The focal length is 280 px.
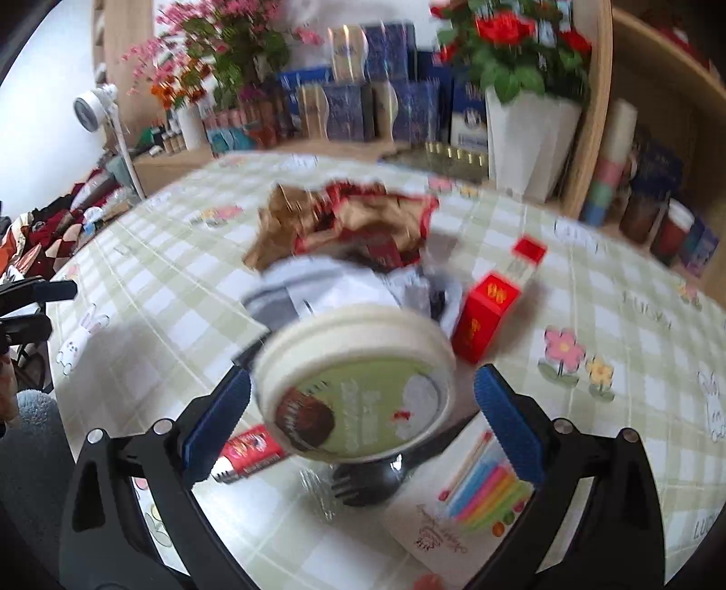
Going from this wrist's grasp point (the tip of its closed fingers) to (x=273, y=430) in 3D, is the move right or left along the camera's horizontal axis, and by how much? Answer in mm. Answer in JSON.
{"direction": "left", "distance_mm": 38}

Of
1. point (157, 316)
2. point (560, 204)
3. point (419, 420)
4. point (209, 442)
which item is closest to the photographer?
point (209, 442)

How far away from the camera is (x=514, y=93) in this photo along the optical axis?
23.8cm

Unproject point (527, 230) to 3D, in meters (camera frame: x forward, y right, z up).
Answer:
(0.290, 0.197, 0.073)

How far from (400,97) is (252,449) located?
704mm

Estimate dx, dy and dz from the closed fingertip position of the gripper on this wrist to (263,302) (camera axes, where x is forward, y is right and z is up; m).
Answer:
(0.007, -0.052, 0.031)

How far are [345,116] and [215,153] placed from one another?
41.1cm

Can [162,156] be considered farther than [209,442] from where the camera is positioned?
Yes

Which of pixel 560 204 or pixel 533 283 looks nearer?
pixel 533 283

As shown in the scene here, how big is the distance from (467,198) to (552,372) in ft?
0.839

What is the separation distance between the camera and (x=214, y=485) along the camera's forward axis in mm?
118

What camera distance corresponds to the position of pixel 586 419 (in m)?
0.132

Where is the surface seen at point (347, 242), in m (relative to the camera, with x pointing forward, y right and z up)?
(0.195, -0.011, 0.034)

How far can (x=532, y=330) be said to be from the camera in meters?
0.191

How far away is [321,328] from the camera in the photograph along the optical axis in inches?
3.67

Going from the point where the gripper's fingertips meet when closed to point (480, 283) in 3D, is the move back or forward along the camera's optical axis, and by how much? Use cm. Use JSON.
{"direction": "forward", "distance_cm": 2.1}

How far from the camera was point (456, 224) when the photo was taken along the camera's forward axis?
295 mm

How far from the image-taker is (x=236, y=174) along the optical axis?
0.457m

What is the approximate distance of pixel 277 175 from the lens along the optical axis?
430 millimetres

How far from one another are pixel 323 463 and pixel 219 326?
0.136 m

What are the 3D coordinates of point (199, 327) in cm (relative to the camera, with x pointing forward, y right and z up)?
(20.4, -13.6, -3.1)

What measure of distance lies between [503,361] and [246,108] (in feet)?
2.463

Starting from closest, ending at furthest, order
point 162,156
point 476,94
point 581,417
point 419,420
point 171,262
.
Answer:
point 419,420
point 581,417
point 171,262
point 476,94
point 162,156

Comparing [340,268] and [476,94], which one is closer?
[340,268]

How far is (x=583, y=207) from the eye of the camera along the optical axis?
33.8cm

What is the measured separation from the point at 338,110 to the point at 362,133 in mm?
89

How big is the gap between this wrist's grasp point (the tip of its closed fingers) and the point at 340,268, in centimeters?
5.0
